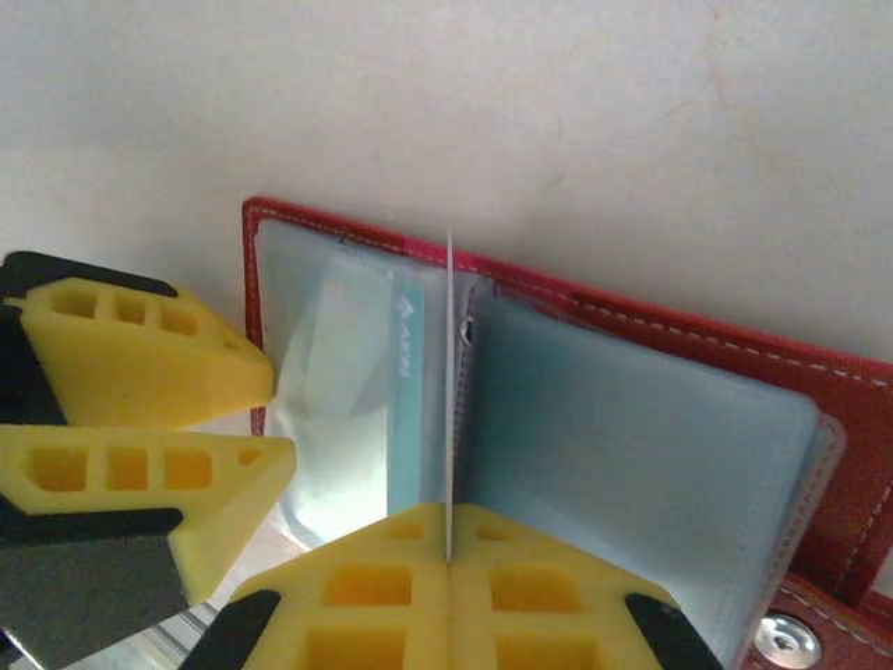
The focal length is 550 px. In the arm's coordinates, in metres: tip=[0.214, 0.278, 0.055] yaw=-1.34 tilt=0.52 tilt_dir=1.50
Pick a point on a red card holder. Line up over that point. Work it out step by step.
Red card holder: at (844, 545)
Spot straight below the gripper: (514, 457)
Error right in the picture ≈ 0.061 m
Error up in the picture ≈ -0.004 m
Picture right, in the arm's axes = (cos(yaw), sin(yaw)) = (cos(-1.34), sin(-1.34)) = (0.229, -0.973)
Picture up, in the arm's axes = (-sin(yaw), cos(yaw)) = (0.973, 0.229)
Move = error right * picture right + error up * picture up = 0.061 * (0.229, -0.973) + (-0.004) * (0.973, 0.229) = (0.010, -0.060) m
New position = tip + move = (0.214, 0.278) + (0.010, -0.060) = (0.224, 0.218) m
Length of the move = sqrt(0.010^2 + (-0.060)^2) = 0.061 m
Lined up to begin with (within 0.02 m)? 0.061 >= 0.02, so no
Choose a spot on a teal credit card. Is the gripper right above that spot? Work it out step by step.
Teal credit card: at (405, 445)
Spot straight below the gripper: (514, 457)
Error right in the picture ≈ -0.025 m
Error up in the picture ≈ -0.002 m
Picture right, in the arm's axes = (cos(yaw), sin(yaw)) = (cos(-1.34), sin(-1.34)) = (0.229, -0.973)
Picture up, in the arm's axes = (-sin(yaw), cos(yaw)) = (0.973, 0.229)
Move = error right * picture right + error up * picture up = -0.025 * (0.229, -0.973) + (-0.002) * (0.973, 0.229) = (-0.008, 0.024) m
New position = tip + move = (0.214, 0.278) + (-0.008, 0.024) = (0.206, 0.302) m
Length of the move = sqrt((-0.008)^2 + 0.024^2) = 0.025 m
Lined up (within 0.02 m)? 0.025 >= 0.02, so no
